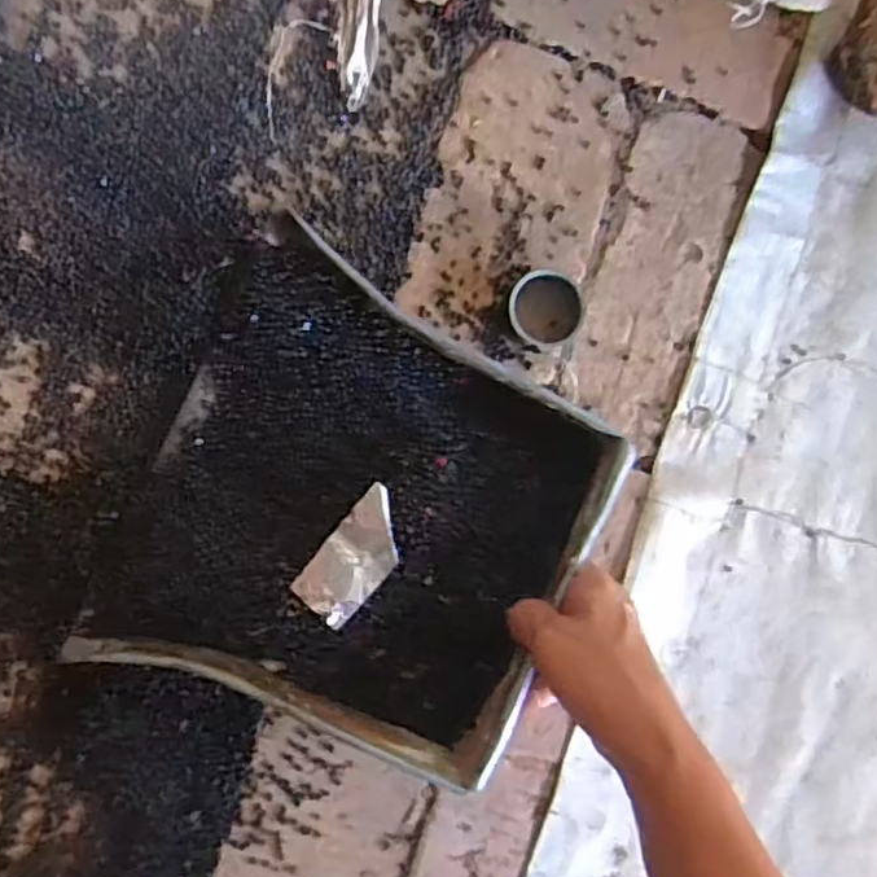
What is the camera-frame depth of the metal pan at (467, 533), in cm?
44.0
